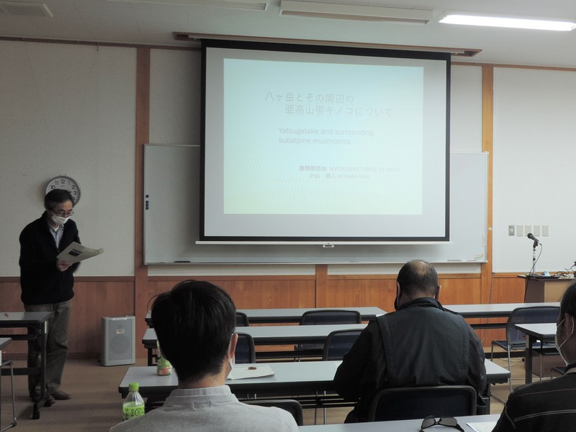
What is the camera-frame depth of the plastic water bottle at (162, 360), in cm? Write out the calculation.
Edges: (159, 346), (159, 375)
Actual size across the view ≈ 13.8 cm
Size in the image = 375 - 346 = 29 px
Focal length ≈ 790 px
Depth = focal length × actual size / size in the image = 790 × 13.8 / 29 = 375.9 cm
